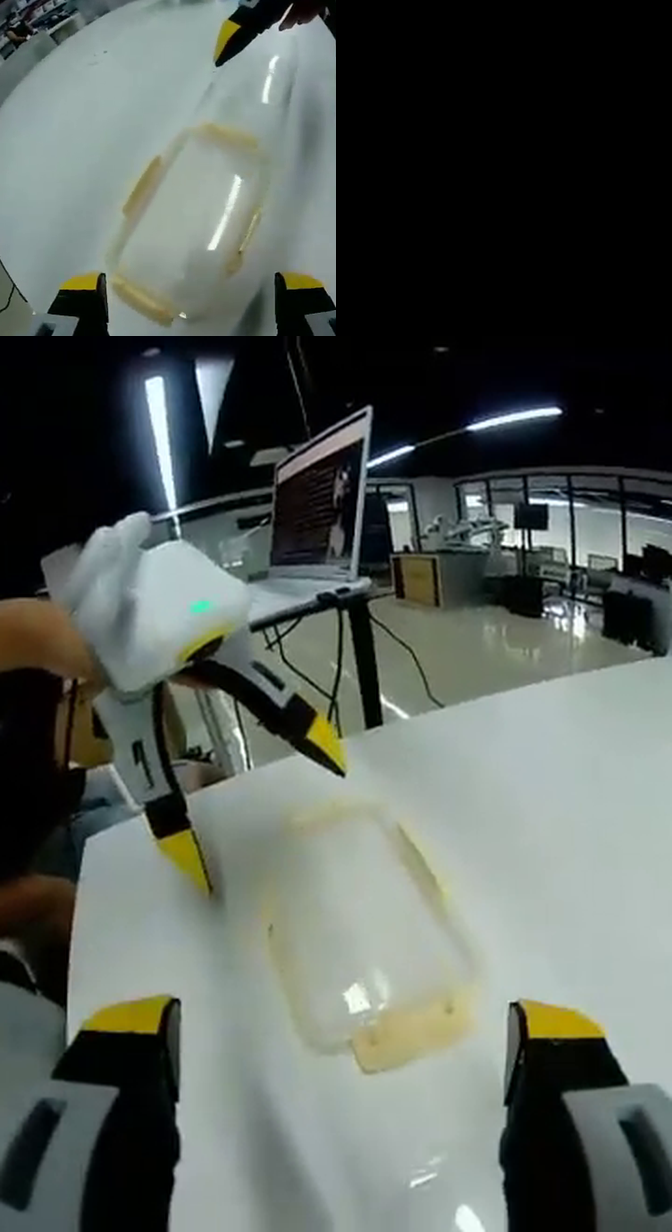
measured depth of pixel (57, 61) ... 54.3 cm.
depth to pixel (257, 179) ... 17.0 cm.
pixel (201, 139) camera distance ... 20.7 cm.
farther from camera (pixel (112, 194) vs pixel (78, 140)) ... Pixel (78, 140).
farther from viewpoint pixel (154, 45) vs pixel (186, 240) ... Pixel (154, 45).
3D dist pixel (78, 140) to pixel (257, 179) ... 24.6 cm.
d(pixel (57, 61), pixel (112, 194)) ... 66.5 cm.
